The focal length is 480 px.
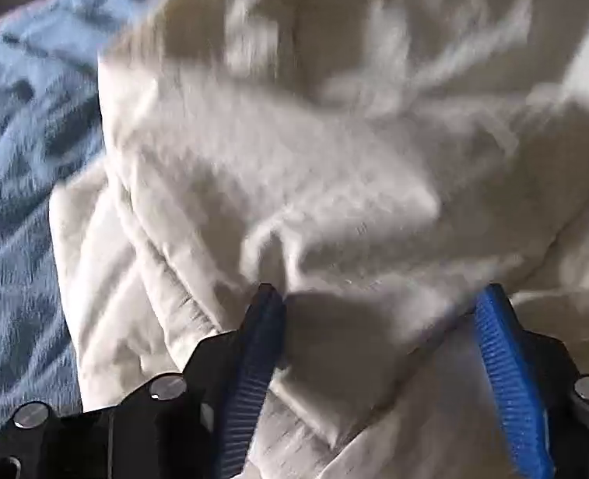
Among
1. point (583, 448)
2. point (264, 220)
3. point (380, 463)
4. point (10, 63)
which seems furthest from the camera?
point (10, 63)

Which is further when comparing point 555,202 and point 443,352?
point 555,202

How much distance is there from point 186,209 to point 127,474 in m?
0.093

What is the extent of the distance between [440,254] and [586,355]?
0.077 m

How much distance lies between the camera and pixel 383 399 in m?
0.122

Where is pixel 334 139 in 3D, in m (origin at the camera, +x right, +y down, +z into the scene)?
(0.012, -0.030, 0.141)

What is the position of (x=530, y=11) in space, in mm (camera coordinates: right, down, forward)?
(115, -113, 200)

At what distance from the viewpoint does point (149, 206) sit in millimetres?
147

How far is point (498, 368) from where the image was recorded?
0.096 meters

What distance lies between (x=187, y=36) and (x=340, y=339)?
0.123m

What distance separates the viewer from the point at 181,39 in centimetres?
16.9

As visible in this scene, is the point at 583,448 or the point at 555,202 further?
the point at 555,202

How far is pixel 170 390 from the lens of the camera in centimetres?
8.0

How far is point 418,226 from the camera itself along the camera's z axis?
12.9cm

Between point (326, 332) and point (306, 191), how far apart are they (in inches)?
1.57

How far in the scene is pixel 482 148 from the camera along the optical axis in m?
0.143

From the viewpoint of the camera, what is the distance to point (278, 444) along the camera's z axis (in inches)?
4.94

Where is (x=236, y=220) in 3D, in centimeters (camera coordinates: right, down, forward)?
(-1.7, -0.5, 14.2)

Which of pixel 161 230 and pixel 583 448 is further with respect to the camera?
pixel 161 230

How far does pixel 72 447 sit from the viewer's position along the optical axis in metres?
0.074

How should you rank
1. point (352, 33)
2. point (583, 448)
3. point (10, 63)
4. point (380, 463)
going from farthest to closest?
1. point (10, 63)
2. point (352, 33)
3. point (380, 463)
4. point (583, 448)

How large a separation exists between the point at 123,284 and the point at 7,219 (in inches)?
7.48

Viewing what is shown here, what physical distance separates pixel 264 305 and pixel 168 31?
4.53 inches
